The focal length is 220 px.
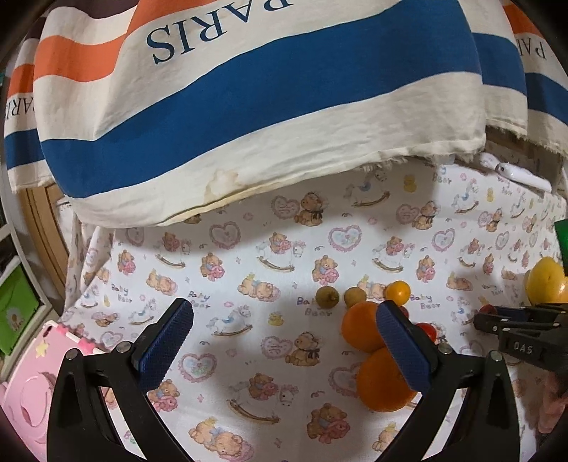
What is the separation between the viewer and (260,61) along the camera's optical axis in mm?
115

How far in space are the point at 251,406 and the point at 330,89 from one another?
0.230 m

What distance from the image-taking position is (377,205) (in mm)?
203

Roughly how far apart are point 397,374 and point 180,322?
0.133 m

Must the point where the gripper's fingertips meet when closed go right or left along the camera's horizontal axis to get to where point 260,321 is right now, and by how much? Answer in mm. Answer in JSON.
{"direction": "left", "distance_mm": 22}

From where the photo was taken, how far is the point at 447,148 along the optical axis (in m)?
0.088

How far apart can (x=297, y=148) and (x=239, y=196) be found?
0.052m

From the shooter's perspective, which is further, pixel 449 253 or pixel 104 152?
pixel 449 253

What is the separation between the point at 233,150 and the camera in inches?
5.55

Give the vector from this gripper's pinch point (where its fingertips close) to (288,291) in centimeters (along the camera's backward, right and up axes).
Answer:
(-10.5, 0.6, -2.5)

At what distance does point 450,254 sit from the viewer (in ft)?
0.721

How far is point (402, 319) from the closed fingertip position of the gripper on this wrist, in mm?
72

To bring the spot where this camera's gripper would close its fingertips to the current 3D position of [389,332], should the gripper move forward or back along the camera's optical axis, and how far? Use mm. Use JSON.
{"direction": "back", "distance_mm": 42}

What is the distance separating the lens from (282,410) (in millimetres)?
123

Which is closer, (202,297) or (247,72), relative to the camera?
(247,72)

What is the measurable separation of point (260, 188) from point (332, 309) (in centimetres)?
14.3

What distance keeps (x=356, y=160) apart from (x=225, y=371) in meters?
0.191

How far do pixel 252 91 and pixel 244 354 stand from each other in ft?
0.682

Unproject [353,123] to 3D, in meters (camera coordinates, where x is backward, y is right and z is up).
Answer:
(-0.123, 0.046, 0.074)

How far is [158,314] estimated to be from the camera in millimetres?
222

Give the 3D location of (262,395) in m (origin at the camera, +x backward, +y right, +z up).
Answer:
(-0.135, -0.016, -0.121)

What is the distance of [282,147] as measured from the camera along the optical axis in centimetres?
13.7

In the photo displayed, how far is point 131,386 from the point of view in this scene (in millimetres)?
42

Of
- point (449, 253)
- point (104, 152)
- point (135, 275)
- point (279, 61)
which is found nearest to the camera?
point (279, 61)

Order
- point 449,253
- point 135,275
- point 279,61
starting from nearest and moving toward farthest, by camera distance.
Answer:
point 279,61 → point 449,253 → point 135,275

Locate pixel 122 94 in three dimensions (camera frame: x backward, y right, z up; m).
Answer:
(-0.115, -0.134, 0.119)

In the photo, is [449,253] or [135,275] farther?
[135,275]
